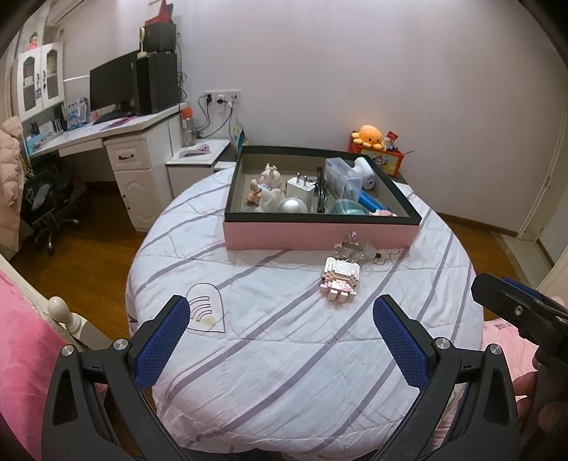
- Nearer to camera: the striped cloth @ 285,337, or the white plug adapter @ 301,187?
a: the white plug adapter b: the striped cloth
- b
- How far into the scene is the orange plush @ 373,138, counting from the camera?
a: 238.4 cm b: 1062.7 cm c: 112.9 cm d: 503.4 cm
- c
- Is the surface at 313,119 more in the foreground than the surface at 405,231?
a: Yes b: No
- b
